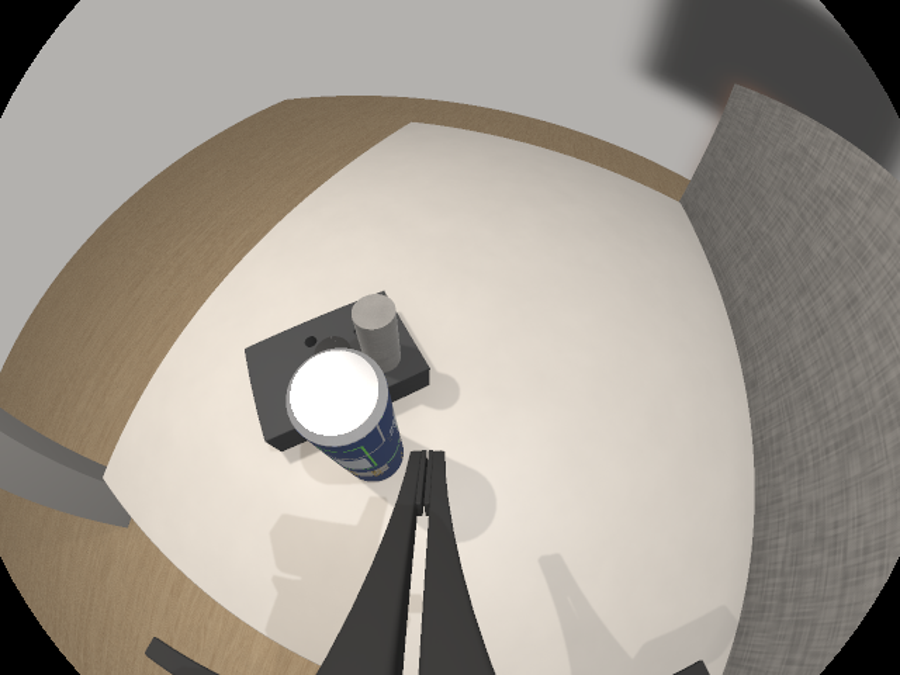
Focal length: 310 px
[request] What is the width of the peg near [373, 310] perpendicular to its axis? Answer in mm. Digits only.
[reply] 32
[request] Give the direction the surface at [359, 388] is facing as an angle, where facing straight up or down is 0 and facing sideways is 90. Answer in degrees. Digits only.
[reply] 0
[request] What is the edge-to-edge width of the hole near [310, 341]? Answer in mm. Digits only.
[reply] 12
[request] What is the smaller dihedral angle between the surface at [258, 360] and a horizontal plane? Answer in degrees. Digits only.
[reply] 0
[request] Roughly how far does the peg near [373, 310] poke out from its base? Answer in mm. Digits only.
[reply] 63
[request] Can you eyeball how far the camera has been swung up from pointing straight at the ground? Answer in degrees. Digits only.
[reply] 34
